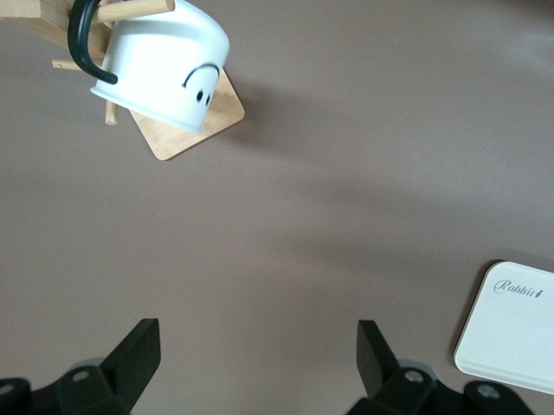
* **the cup at x=164, y=60 horizontal offset from tool tip:** Left by 74 mm
* **Wrist image vertical direction from the tool axis for the cup at x=164, y=60:** Up
* **depth reading for the cup at x=164, y=60:** 243 mm
